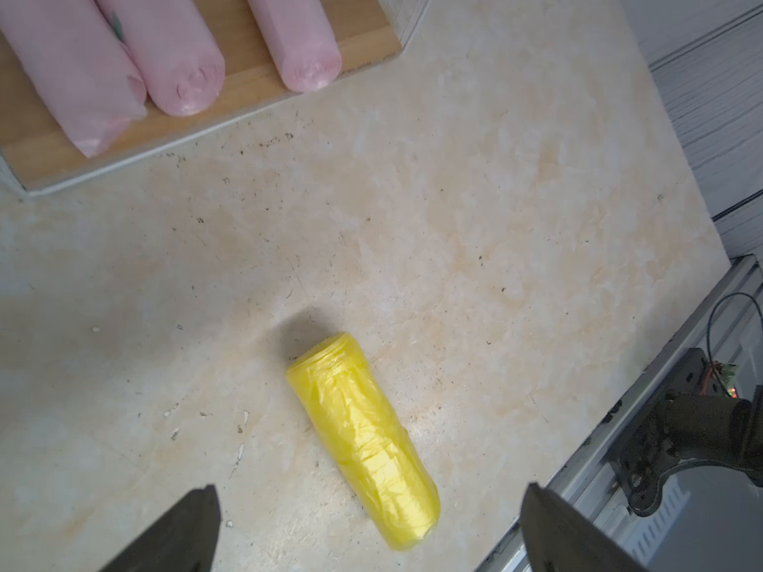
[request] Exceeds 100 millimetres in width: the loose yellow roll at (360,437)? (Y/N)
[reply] N
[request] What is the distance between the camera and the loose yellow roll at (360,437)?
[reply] About 9.7 inches
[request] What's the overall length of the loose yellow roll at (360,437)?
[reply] About 6.2 inches
